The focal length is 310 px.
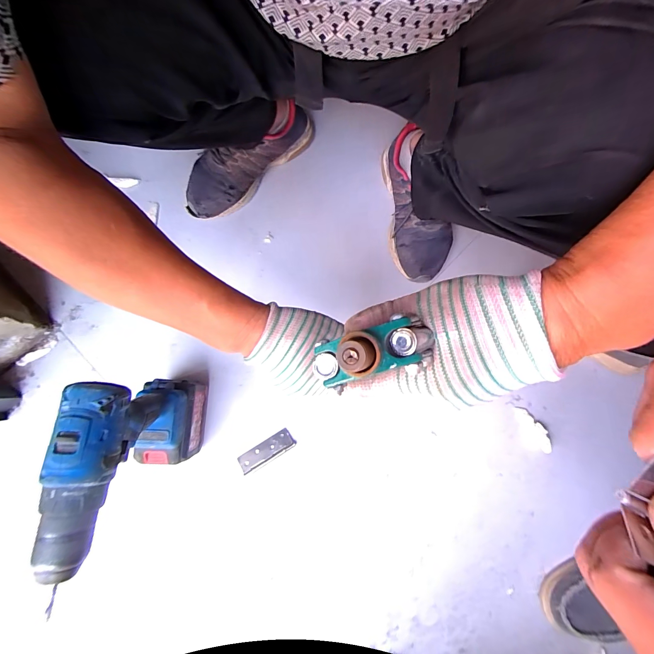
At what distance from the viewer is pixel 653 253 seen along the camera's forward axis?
0.152 m

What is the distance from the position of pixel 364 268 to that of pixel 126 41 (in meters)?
0.444

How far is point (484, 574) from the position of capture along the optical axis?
0.493m

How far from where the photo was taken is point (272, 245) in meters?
0.581

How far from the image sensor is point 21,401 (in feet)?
1.601

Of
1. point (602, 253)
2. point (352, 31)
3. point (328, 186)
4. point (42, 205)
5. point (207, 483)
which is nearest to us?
point (602, 253)

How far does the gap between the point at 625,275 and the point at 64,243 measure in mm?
340

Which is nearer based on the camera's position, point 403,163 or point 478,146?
point 478,146

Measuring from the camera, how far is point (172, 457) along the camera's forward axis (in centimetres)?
42.0

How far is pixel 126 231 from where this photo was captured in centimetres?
23.9

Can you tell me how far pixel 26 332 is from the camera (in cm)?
48.1

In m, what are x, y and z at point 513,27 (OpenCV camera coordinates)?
(0.146, -0.235, 0.244)

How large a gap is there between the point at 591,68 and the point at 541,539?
0.621m

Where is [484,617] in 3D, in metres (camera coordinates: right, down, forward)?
(0.241, 0.446, 0.477)

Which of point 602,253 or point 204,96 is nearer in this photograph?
point 602,253

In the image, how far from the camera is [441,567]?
49.0 centimetres

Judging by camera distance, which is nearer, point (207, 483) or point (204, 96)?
point (204, 96)

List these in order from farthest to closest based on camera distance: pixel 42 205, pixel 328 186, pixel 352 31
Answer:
1. pixel 328 186
2. pixel 352 31
3. pixel 42 205

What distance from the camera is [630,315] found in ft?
0.532

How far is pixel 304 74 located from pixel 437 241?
0.337 metres

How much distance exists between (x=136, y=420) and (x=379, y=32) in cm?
43.1

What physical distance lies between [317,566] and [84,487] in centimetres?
36.8

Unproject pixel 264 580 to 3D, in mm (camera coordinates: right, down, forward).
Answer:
(-94, 378, 464)
